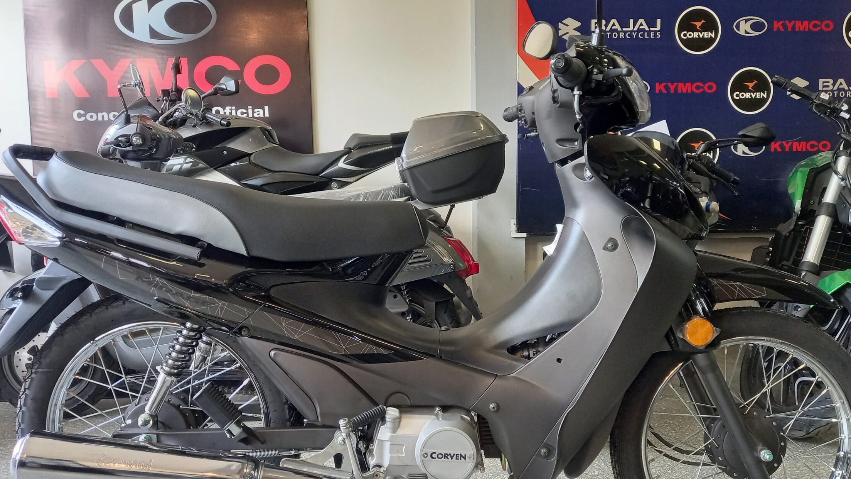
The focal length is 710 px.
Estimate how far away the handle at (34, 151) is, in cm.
141.5
